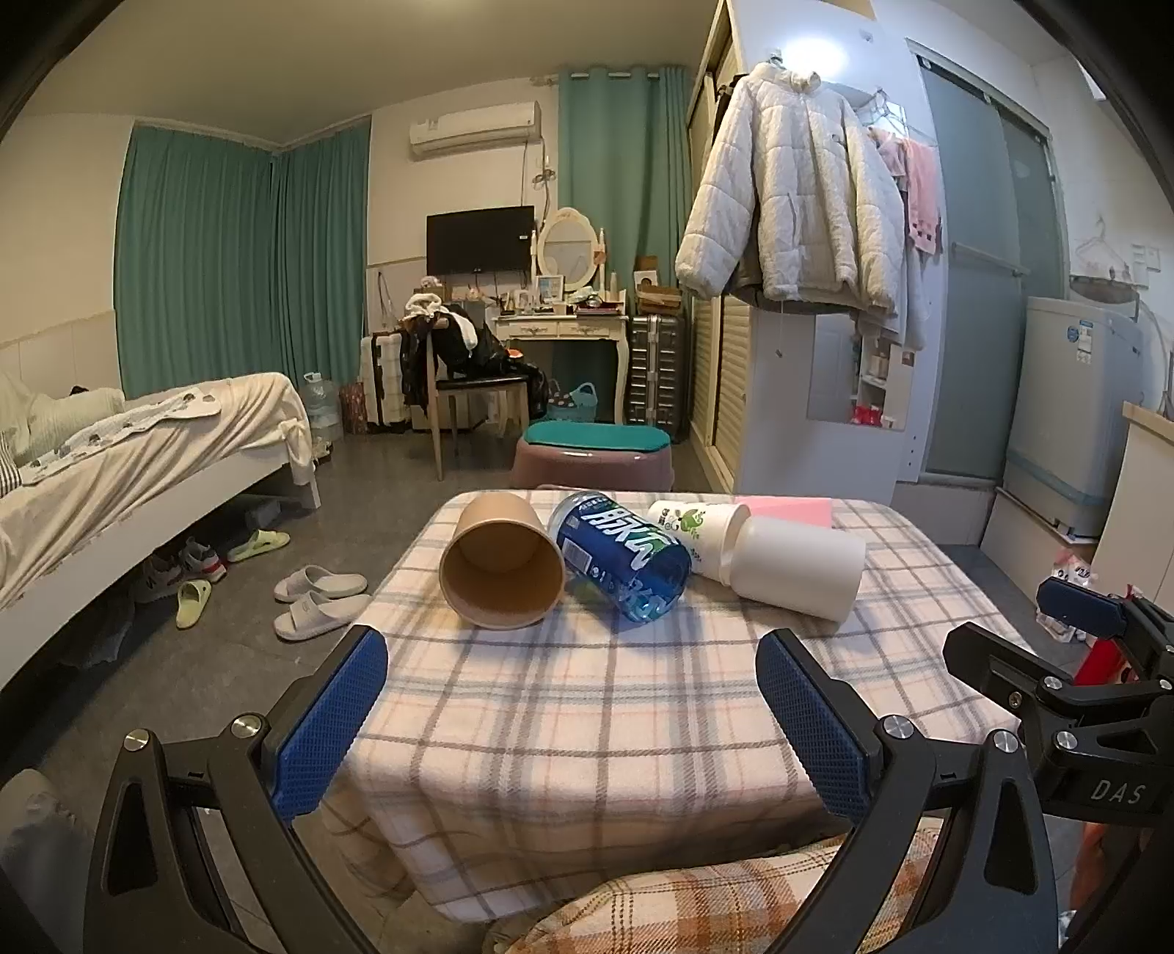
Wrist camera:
Work out how far the blue can @ (x=624, y=556) is from the brown cup @ (x=503, y=560). (in cm)
12.1 cm.
From the image, estimate how long the blue can really is. (in cm)
12.3 cm.
From this photo, how wide is the blue can in cm?
6.2 cm.
Please tell me whether the brown cup or the blue can is farther from the camera.
The brown cup.
